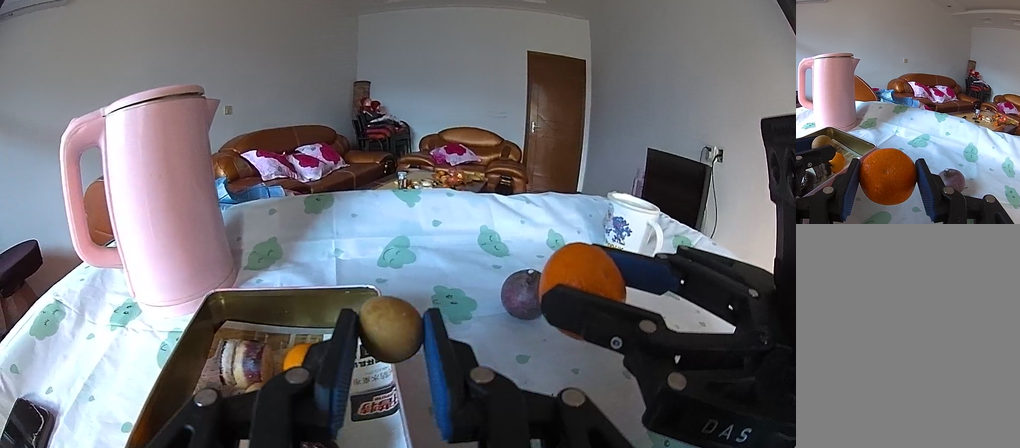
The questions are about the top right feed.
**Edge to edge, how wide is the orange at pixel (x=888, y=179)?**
The orange at pixel (x=888, y=179) measures 0.043 meters across.

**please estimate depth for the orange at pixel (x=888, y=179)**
The orange at pixel (x=888, y=179) has a depth from the camera of 0.096 meters.

